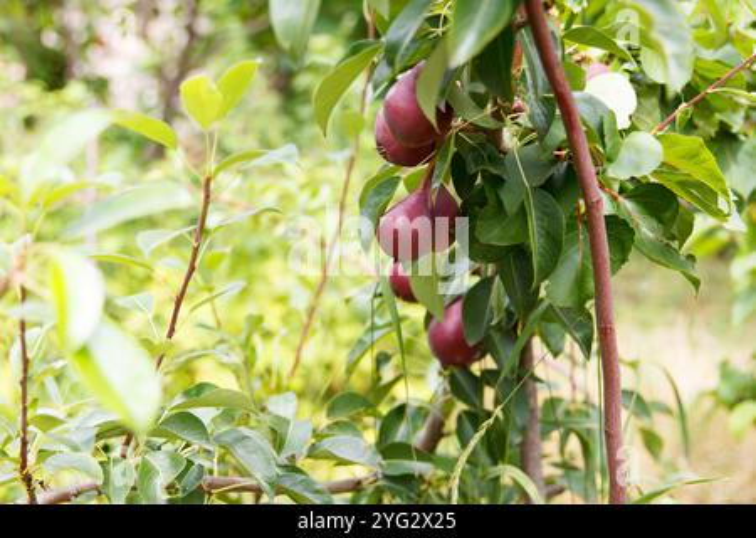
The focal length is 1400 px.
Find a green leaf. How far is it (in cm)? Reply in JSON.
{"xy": [130, 207], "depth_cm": 101.3}
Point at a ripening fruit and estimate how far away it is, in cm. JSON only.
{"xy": [412, 113], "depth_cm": 119.1}
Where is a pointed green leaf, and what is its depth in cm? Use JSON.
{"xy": [341, 81], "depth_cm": 117.0}
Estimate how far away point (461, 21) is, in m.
0.979
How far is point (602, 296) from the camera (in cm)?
110.6
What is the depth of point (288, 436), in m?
1.437
